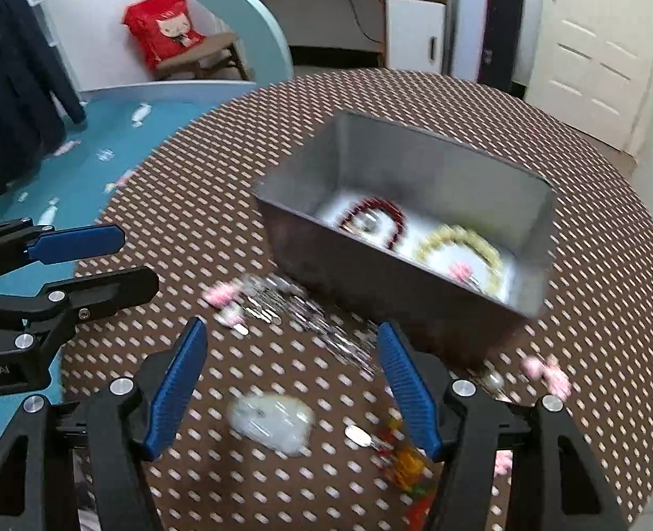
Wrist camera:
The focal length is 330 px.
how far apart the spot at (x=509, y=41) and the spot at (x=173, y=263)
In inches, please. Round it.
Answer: 66in
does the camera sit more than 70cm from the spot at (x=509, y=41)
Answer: yes
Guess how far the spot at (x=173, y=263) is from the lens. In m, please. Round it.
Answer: 0.21m
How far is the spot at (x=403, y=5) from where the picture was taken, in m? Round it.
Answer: 1.05m
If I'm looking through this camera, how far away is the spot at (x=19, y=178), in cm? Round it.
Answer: 77cm
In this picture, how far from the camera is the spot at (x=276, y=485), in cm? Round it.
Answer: 13cm
